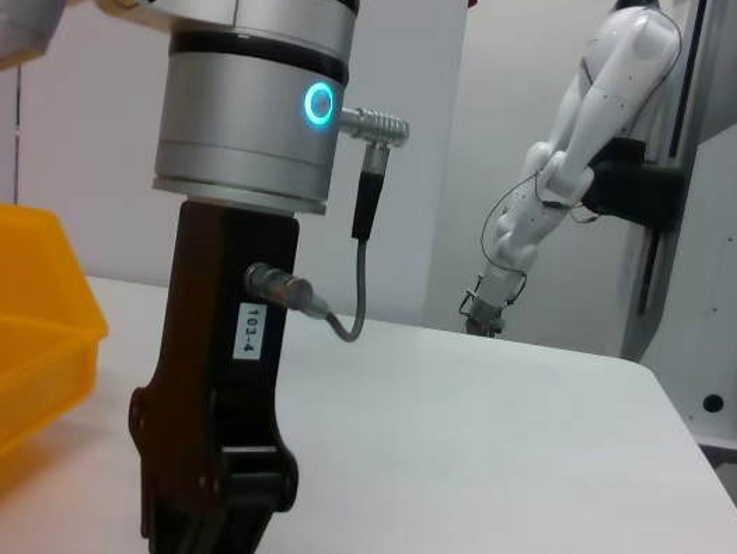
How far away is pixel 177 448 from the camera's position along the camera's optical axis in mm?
264

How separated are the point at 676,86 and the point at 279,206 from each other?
1886 millimetres

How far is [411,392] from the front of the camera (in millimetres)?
605

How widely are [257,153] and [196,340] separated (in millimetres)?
60

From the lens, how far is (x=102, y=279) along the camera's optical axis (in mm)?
812

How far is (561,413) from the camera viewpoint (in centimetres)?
60.3

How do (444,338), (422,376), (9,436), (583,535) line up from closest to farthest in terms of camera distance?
(9,436), (583,535), (422,376), (444,338)

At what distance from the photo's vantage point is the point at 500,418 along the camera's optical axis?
22.72 inches

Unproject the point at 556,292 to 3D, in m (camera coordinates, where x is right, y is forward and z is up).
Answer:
(0.572, 2.624, -0.047)

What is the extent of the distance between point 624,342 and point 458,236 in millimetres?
786

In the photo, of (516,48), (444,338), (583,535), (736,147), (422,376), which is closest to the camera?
(583,535)

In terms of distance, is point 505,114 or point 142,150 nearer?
point 142,150

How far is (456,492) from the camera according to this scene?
1.514 ft

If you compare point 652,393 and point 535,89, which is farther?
point 535,89

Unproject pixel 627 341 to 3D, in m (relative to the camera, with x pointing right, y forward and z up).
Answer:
(0.605, 2.036, -0.152)

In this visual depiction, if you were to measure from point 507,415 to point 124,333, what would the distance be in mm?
301

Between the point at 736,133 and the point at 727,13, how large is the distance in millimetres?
247

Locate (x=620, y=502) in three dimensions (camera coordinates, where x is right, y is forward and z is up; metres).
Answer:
(0.137, 0.476, -0.124)

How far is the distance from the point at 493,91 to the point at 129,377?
2169 mm

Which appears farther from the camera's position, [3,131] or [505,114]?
[505,114]

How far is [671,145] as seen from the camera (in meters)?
1.965

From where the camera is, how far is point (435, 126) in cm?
76.2

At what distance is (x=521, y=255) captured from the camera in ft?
6.256
